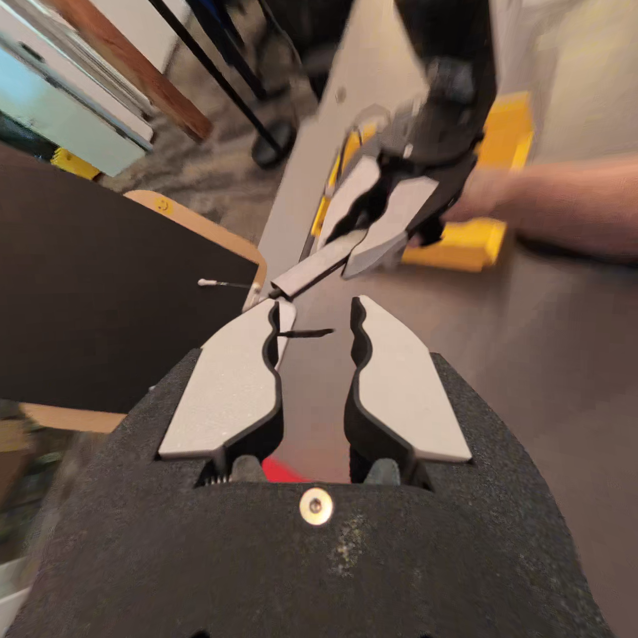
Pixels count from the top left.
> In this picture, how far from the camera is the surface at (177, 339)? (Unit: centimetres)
41.1 cm.
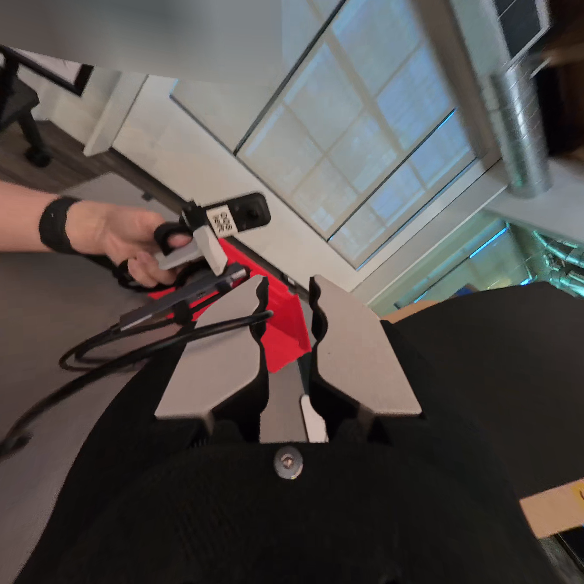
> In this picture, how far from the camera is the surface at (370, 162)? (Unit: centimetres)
294.4 cm.
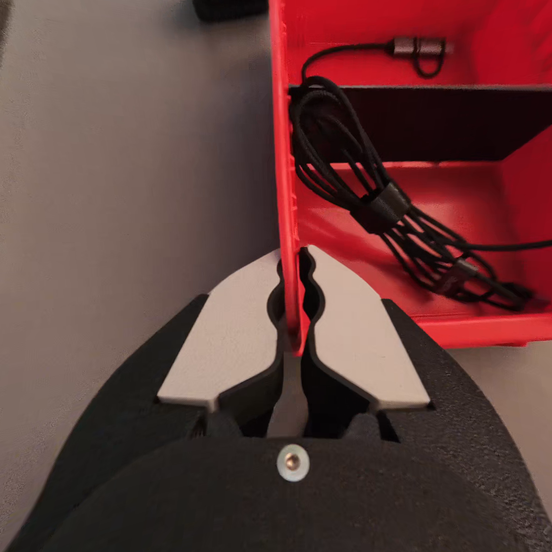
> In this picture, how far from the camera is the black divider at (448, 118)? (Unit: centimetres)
17.2 cm.
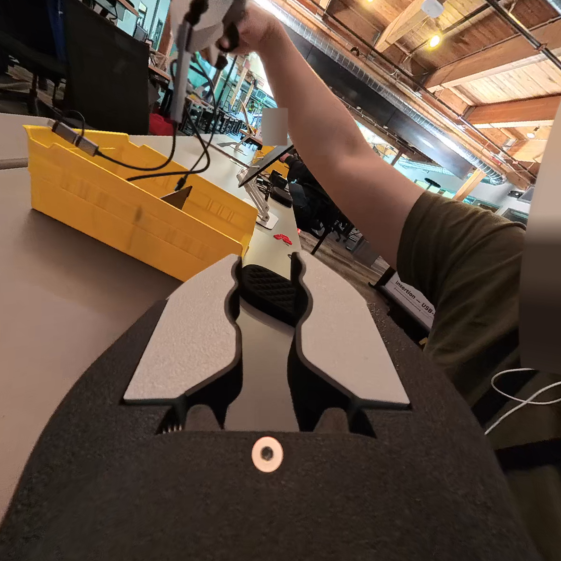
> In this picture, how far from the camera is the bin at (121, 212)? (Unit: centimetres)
31.7 cm.
